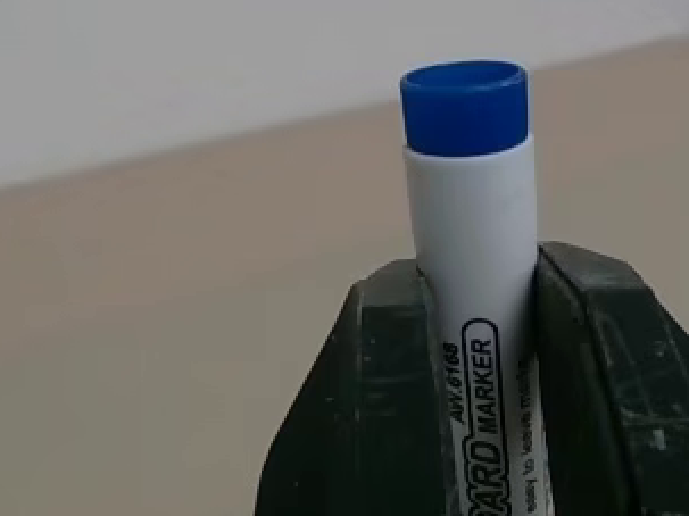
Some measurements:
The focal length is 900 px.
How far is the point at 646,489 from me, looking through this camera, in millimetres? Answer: 62 millimetres.
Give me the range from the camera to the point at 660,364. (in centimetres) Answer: 7.2 centimetres.
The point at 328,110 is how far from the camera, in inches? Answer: 27.7 inches.
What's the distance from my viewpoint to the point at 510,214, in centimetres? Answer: 9.1 centimetres.
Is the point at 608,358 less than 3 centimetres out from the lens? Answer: No.
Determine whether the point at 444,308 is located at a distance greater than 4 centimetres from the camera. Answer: Yes.
